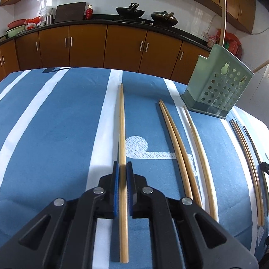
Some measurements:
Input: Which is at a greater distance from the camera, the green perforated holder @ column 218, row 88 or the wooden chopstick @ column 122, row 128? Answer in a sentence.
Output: The farther one is the green perforated holder.
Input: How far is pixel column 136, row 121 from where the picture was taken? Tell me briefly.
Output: 18.3 centimetres or so.
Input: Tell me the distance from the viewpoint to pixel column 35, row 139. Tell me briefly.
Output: Around 12.5 centimetres.
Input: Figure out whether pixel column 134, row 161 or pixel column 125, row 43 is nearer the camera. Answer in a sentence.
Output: Pixel column 134, row 161 is nearer the lens.
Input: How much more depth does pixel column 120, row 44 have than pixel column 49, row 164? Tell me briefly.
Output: Approximately 90.6 centimetres.
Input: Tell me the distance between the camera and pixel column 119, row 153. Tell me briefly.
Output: Close to 13.9 centimetres.
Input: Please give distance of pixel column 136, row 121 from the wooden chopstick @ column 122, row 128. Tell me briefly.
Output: Around 3.0 centimetres, point to point.
